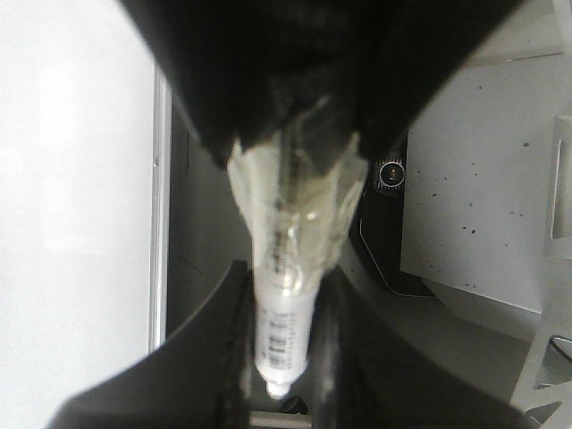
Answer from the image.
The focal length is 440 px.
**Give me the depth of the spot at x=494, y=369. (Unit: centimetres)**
96.9 cm.

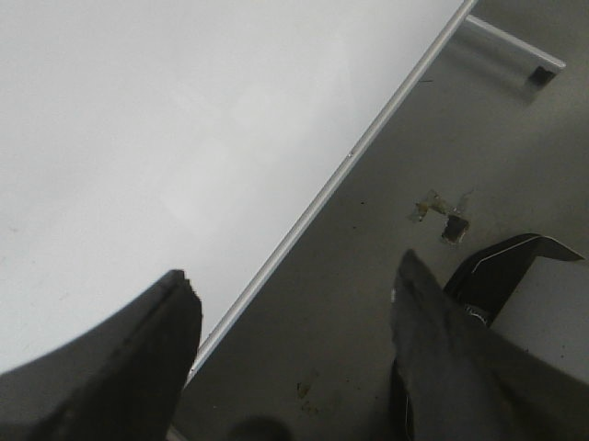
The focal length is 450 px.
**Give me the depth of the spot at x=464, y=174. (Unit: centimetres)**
106.3 cm.

